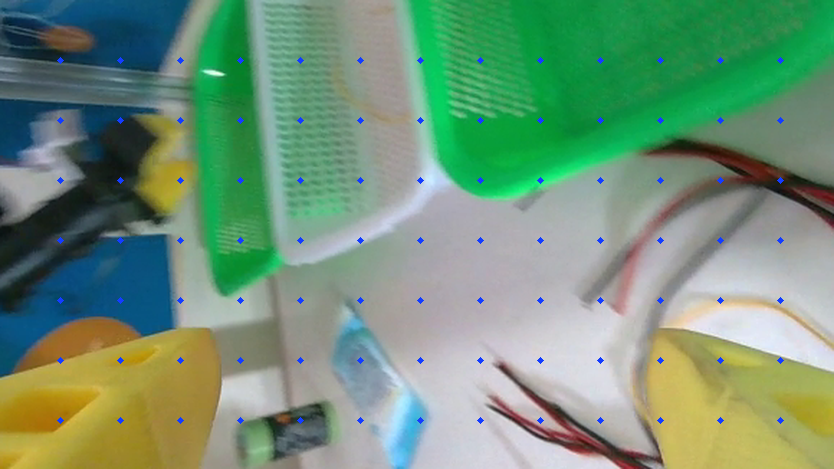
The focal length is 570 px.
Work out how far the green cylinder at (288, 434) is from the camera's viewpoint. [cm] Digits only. 63.4
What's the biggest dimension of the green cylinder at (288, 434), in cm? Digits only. 11.3
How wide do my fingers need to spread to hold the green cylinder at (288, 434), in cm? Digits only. 5.0
